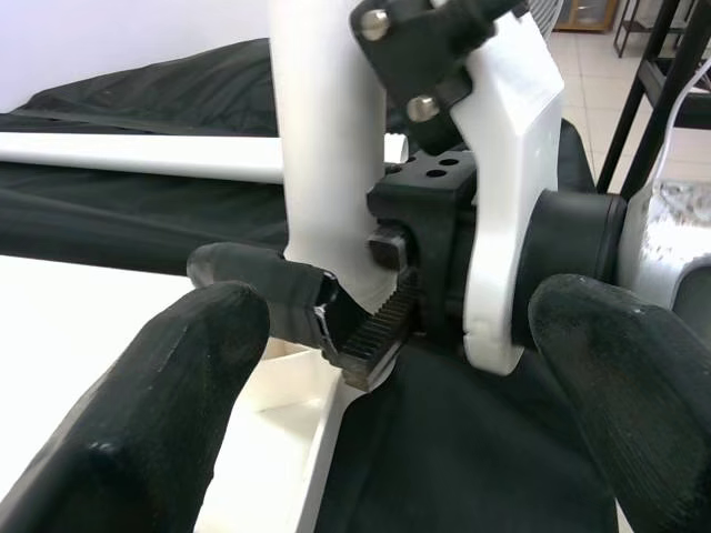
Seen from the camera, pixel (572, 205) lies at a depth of 0.11 m.
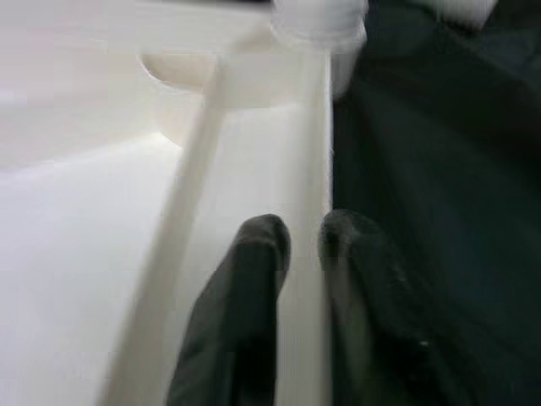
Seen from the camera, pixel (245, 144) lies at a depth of 0.21 m.
